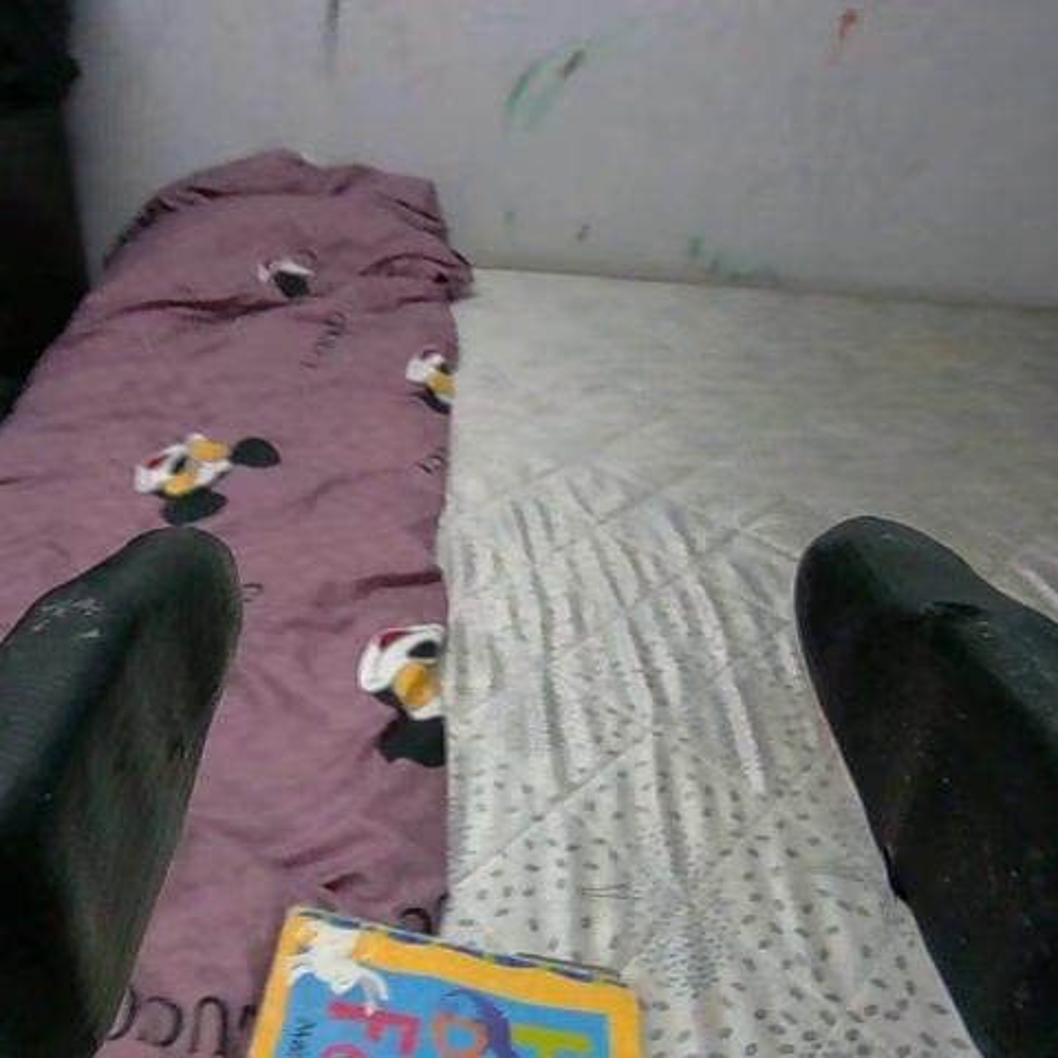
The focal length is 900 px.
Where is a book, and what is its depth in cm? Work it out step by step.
Position in the image: (448, 1003)
Edges: (267, 984), (624, 984)
Size in pixels = 624 - 267 = 357 px
Physical size ~ 17.4 cm
Distance = focal length * physical size / size in pixels = 900 * 17.4 / 357 = 43.9 cm
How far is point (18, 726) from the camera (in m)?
0.06
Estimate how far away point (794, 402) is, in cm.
105.5
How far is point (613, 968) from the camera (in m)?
0.47
